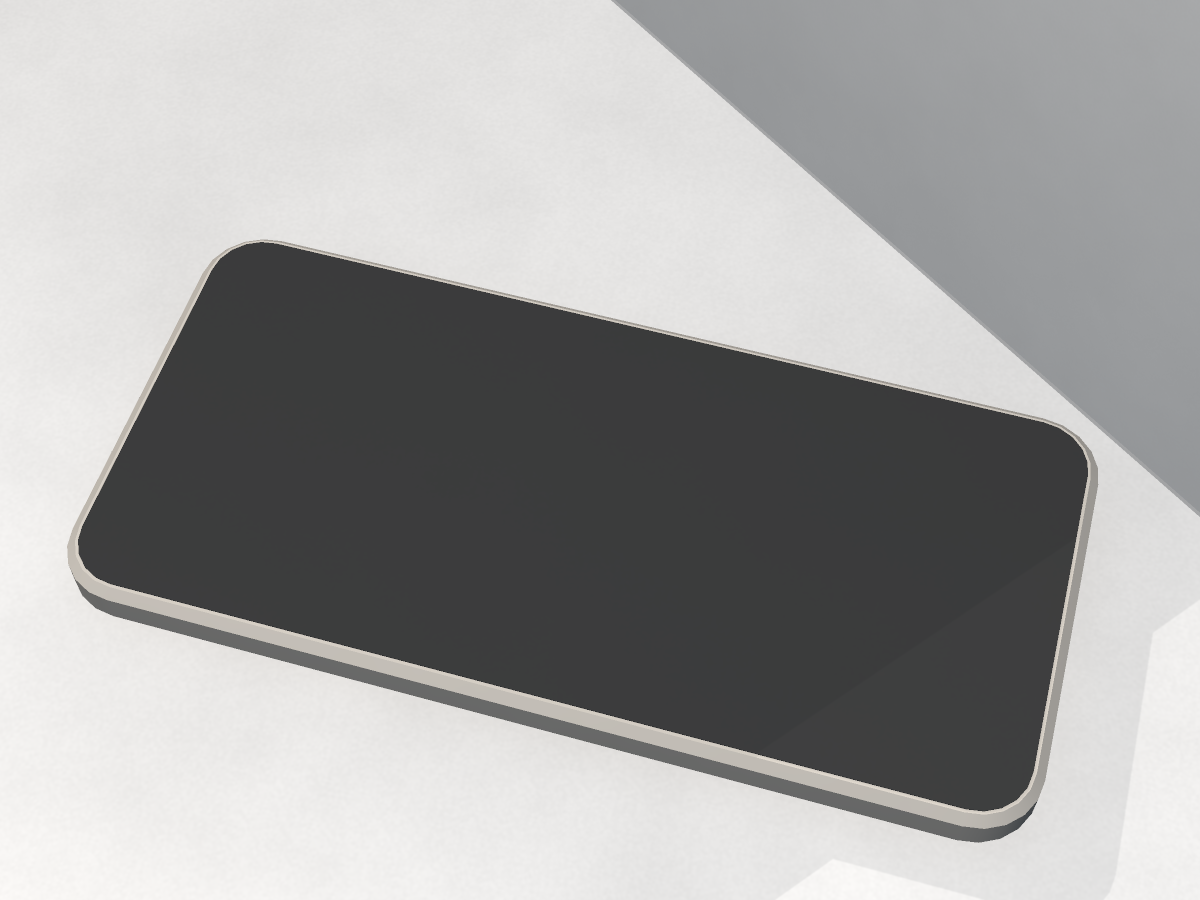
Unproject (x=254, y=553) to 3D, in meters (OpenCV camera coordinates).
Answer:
(-0.053, 0.016, 0.310)

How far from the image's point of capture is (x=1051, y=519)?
314 mm

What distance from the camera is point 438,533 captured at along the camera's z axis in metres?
0.312

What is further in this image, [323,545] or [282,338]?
[282,338]

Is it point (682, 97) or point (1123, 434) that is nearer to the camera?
point (682, 97)

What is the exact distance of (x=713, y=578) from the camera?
12.13 inches

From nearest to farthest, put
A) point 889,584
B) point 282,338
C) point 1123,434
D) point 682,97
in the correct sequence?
point 889,584
point 282,338
point 682,97
point 1123,434

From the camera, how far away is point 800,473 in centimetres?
31.9

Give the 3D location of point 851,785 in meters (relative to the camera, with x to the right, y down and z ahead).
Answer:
(0.036, 0.048, 0.290)

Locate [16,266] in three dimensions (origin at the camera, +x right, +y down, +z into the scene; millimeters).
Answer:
(-102, -32, 352)

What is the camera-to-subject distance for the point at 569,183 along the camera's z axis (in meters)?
0.363

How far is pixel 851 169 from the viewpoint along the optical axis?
0.843 m

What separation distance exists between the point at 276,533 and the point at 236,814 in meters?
0.044

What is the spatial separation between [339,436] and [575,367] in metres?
0.040

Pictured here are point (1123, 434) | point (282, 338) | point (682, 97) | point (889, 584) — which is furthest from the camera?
point (1123, 434)

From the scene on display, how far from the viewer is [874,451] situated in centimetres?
32.1

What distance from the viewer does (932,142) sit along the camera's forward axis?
0.786 m

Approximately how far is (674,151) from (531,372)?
6.2 centimetres

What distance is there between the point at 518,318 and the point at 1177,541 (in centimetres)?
11.3

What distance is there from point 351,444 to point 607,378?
0.141 feet

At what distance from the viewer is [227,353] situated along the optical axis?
331mm

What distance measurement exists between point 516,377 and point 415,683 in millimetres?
56
